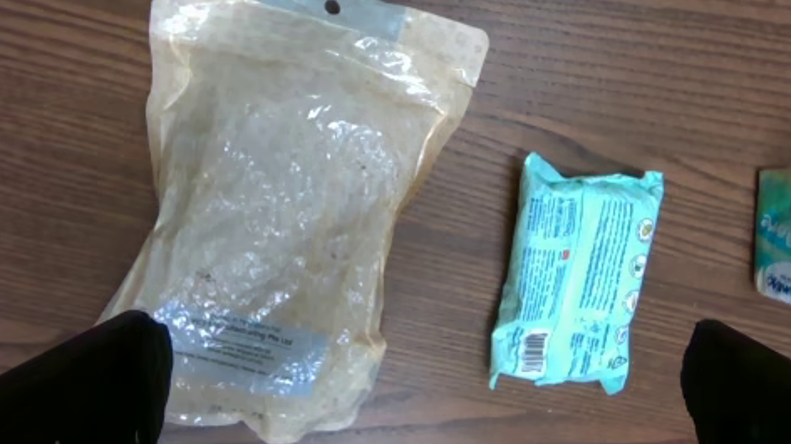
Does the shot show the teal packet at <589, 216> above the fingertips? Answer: yes
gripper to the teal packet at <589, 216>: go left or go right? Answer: right
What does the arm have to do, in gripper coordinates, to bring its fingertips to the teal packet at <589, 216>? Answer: right: 8.7 cm, then down: 8.1 cm, then forward: 16.6 cm
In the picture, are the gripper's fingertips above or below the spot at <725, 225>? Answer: below
